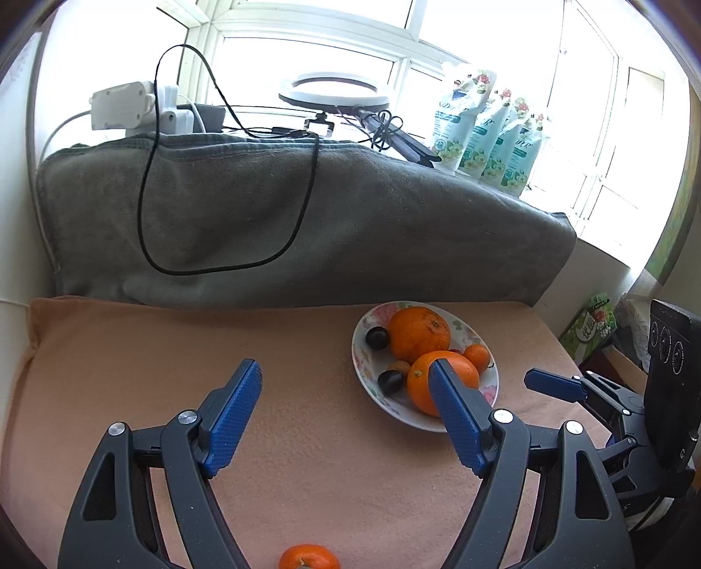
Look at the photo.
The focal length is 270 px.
### What depth does the camera see the point at (291, 459) at? A rough figure will do. Spell it out.
Nineteen centimetres.

### What depth does the camera see the point at (141, 195) at? A rough figure will do. Spell it out.
Seventeen centimetres.

### What depth does the camera see the point at (300, 98) at? A rough figure will do. Spell it out.
Forty centimetres.

### What depth does the camera see the point at (368, 305) at? A rough figure will do. Spell it out.
Thirty-five centimetres.

### What depth does the camera see the point at (246, 118) at? A rough figure will do. Spell it out.
Seventy-five centimetres.

